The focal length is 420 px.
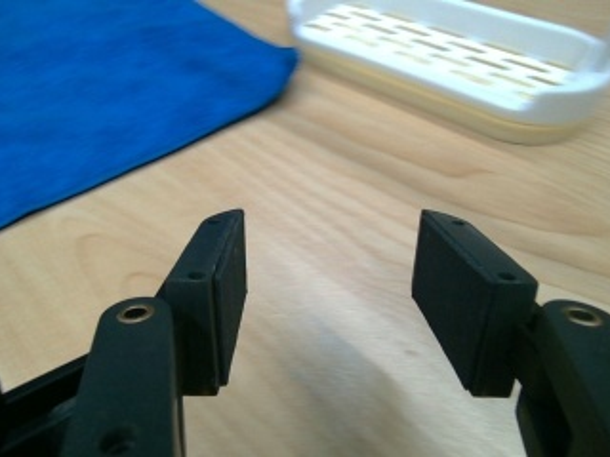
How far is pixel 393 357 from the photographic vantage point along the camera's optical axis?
0.127 meters

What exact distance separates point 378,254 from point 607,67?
0.127 m

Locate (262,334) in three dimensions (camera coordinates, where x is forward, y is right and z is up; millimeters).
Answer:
(133, -14, -34)

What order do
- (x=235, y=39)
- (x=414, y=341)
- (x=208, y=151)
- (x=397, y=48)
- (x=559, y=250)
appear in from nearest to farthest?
(x=414, y=341), (x=559, y=250), (x=208, y=151), (x=397, y=48), (x=235, y=39)

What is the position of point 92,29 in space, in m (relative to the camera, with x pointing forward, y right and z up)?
(0.266, -0.139, 0.131)

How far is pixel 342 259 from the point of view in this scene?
15.0cm

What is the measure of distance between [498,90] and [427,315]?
0.447 ft

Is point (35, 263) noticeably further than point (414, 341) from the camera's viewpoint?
Yes

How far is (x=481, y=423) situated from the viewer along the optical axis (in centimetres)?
11.4

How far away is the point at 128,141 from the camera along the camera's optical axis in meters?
0.193

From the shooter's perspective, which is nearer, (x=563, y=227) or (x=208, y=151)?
(x=563, y=227)

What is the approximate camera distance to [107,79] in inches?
9.01

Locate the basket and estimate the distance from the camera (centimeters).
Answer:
(467,65), 20.5 centimeters

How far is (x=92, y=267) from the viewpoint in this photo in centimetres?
15.0

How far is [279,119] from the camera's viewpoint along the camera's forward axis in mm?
203

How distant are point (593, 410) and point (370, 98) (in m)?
0.183

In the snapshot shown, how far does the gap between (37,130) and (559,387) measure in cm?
23.2

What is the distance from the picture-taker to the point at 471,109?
18.6cm
